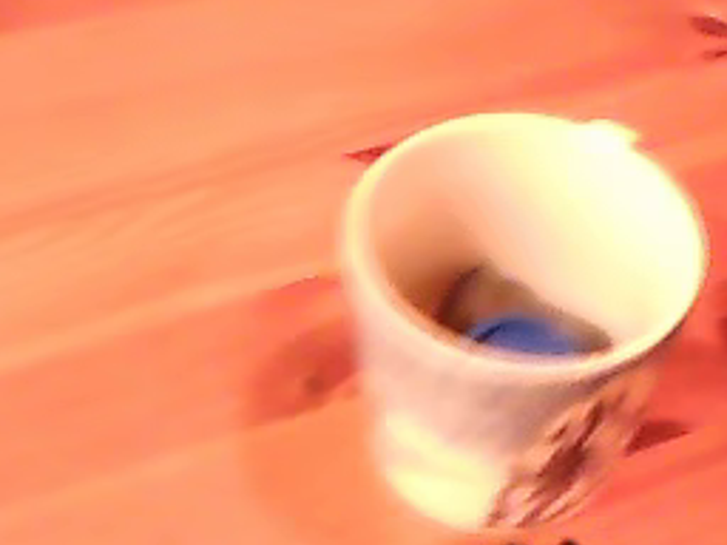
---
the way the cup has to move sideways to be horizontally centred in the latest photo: left.
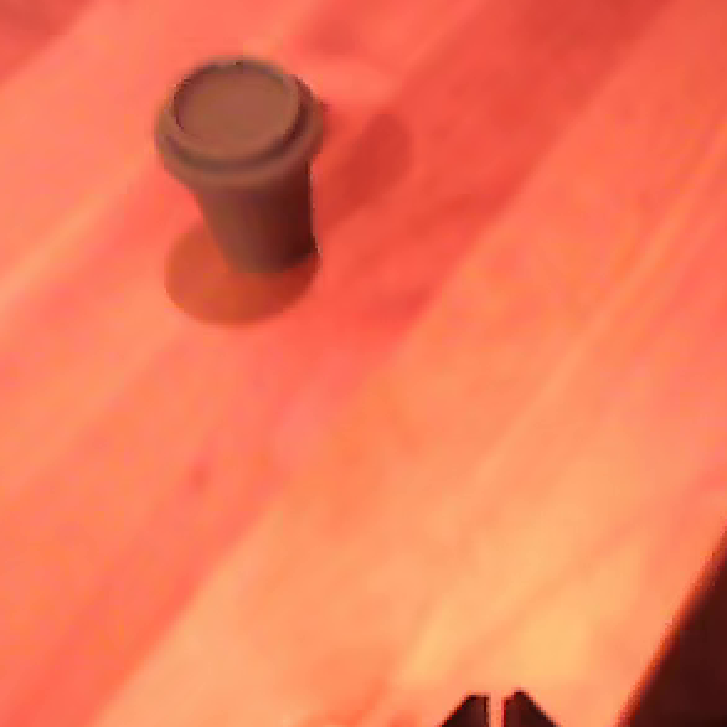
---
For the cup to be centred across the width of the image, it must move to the right.
